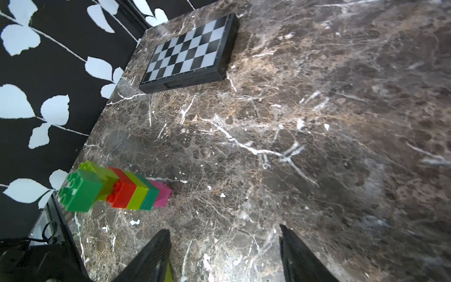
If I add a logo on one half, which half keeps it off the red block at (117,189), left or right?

right

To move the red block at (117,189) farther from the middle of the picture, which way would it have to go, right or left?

left

